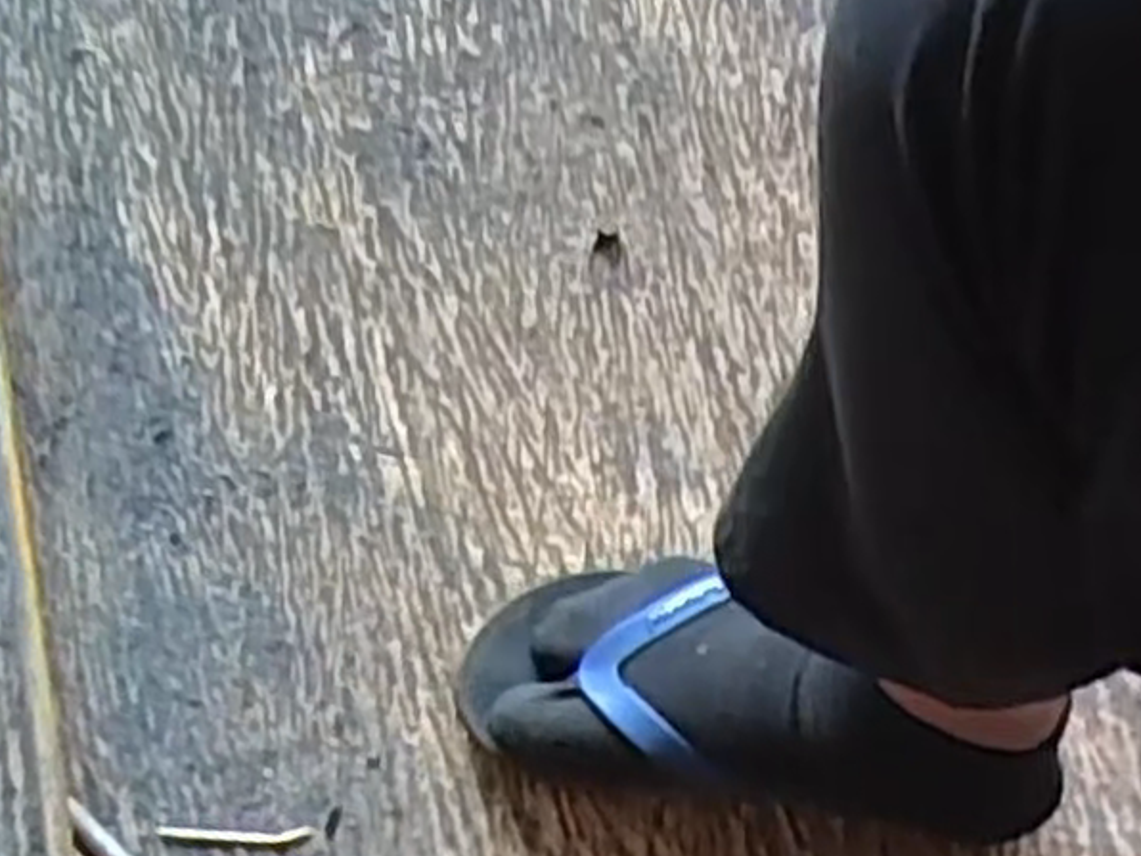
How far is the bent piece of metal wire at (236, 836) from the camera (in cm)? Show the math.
Edge pixels: (157, 837), (315, 837)
True size: about 7.2 cm
Size in pixels = 315 - 157 = 158 px
Focal length: about 1480 px
Depth = focal length * true size / size in pixels = 1480 * 7.2 / 158 = 67.4 cm
